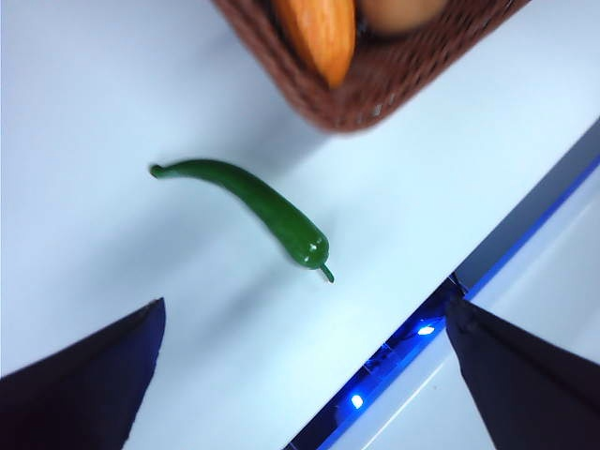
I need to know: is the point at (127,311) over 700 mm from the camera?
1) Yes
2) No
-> 2
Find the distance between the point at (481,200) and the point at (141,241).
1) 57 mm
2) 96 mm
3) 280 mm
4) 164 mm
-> 3
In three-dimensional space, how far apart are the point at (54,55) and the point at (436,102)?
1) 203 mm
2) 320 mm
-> 2
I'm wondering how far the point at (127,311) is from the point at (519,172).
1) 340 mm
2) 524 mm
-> 1
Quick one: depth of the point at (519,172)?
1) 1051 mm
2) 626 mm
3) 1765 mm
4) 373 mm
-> 4
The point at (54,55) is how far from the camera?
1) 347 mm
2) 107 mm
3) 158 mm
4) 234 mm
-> 1
